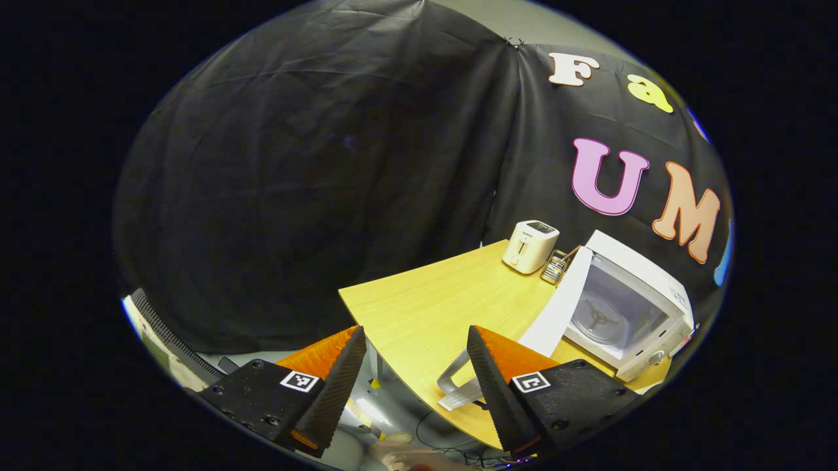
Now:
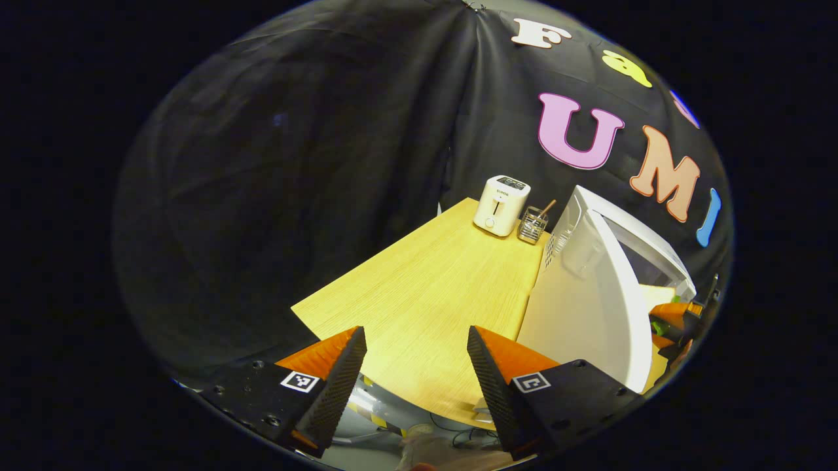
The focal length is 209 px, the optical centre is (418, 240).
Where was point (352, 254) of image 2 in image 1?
[395, 271]
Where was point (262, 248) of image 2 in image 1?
[324, 249]
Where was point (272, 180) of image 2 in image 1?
[344, 199]
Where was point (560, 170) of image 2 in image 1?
[590, 217]
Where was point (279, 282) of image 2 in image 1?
[328, 278]
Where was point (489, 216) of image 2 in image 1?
[514, 254]
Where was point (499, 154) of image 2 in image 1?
[537, 201]
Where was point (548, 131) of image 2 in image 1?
[581, 178]
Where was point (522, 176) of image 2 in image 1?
[555, 223]
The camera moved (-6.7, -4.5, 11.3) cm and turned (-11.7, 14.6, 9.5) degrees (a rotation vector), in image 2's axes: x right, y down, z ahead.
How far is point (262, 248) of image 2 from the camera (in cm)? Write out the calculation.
Match in image 1: (324, 249)
Lens distortion: too large to triangulate
Depth ≈ 38.8 cm
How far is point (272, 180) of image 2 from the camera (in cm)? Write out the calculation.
Match in image 1: (344, 199)
Lens distortion: too large to triangulate
Depth ≈ 33.2 cm
